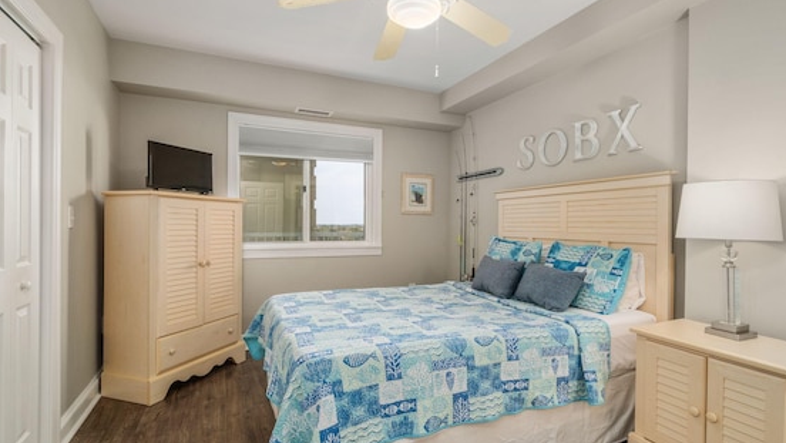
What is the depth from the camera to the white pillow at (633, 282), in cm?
256.2
